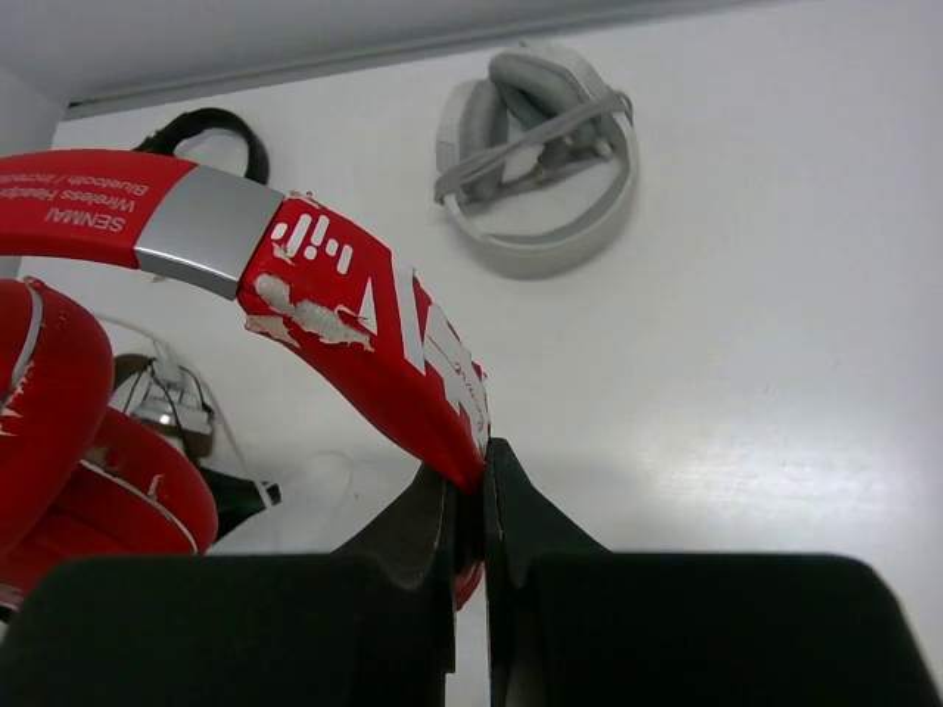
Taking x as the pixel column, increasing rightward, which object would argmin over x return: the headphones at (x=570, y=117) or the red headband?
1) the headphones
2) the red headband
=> 2
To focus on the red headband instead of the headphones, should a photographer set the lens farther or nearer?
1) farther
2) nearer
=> 2
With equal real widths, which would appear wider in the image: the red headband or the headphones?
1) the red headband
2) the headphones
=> 1
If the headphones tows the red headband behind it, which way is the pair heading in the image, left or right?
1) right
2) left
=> 1
